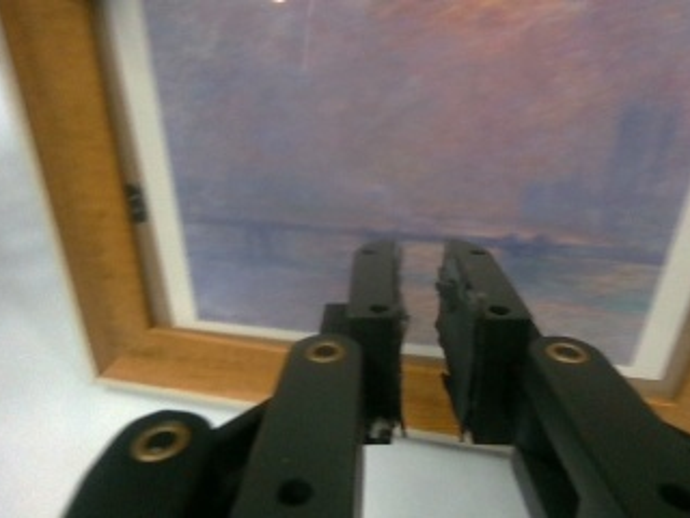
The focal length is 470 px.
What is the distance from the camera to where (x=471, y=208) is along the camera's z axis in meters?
0.136

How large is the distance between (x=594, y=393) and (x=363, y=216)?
11.8 centimetres

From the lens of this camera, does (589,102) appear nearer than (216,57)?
Yes

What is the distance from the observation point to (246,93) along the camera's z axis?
0.160 meters

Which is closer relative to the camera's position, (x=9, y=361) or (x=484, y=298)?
(x=484, y=298)

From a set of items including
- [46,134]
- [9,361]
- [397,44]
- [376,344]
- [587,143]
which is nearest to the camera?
[376,344]

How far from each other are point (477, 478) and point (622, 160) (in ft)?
0.406

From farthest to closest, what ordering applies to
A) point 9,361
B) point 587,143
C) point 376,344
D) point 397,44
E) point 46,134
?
point 9,361, point 46,134, point 397,44, point 587,143, point 376,344

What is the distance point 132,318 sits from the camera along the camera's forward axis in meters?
0.206

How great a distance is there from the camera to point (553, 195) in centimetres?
12.2

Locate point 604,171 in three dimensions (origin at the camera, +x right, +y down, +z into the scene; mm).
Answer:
(66, -22, 114)

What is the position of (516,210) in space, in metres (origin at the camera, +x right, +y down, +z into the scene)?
(0.048, -0.014, 0.129)

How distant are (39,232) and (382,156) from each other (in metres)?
0.219

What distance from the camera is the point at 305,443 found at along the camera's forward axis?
1.93 inches

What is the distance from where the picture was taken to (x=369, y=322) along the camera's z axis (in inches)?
2.87

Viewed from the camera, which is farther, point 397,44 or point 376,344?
point 397,44

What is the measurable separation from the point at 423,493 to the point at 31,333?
0.630 feet

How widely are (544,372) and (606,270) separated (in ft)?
0.285

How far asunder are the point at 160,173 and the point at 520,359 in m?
0.153

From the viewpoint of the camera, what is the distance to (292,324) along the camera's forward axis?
19.5 centimetres

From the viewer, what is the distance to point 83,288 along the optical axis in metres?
0.192

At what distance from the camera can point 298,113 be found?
0.158m

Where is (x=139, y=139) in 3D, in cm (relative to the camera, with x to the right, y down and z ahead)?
(-7.5, -4.4, 17.6)
